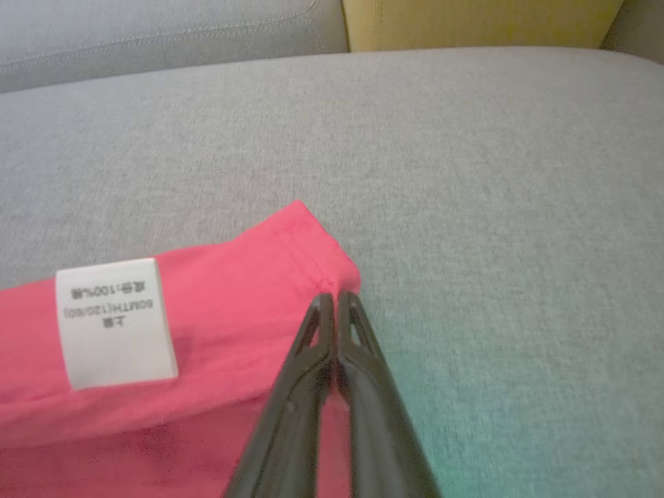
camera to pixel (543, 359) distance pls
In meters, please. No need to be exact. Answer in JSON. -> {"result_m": 0.14}
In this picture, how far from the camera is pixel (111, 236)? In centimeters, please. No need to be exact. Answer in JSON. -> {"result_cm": 18}
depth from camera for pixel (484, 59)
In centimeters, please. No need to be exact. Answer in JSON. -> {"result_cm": 29}
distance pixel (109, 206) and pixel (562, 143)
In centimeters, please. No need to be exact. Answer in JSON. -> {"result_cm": 28}
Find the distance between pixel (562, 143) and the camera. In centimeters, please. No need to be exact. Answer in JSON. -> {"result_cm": 22}
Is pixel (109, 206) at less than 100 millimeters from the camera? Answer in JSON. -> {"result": false}
